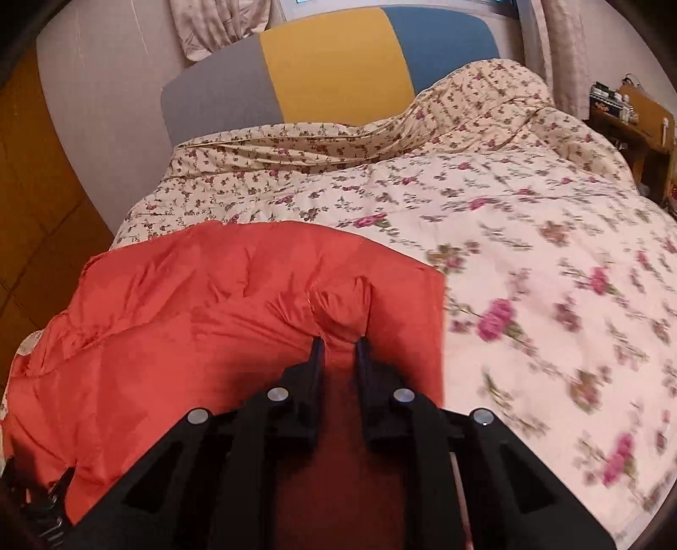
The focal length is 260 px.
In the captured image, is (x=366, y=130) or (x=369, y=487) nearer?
(x=369, y=487)

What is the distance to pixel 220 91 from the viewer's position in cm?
54.9

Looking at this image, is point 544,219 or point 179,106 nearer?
point 544,219

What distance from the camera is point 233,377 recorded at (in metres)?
0.099

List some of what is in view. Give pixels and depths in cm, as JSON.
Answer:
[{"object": "floral quilt", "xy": [529, 220], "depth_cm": 16.2}, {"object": "gray-yellow-blue headboard", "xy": [334, 72], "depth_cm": 53.9}]

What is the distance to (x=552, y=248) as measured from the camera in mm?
140

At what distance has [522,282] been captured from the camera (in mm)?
131

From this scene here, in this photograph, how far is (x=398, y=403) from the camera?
7.1cm

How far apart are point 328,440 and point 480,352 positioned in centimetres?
8.4

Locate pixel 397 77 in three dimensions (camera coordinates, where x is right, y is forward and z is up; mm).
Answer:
(161, 545, 573)

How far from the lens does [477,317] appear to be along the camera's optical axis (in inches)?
5.00

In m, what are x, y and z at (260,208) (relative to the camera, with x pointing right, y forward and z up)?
(-0.121, 0.379, 0.116)

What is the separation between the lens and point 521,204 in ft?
0.576

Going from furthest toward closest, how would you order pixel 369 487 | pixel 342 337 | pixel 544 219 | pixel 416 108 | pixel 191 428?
pixel 416 108
pixel 544 219
pixel 342 337
pixel 369 487
pixel 191 428

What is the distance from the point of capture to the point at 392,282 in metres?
0.121

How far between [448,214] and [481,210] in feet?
0.095

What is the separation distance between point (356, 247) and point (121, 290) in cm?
18.8

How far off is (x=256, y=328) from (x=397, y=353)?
0.204 feet
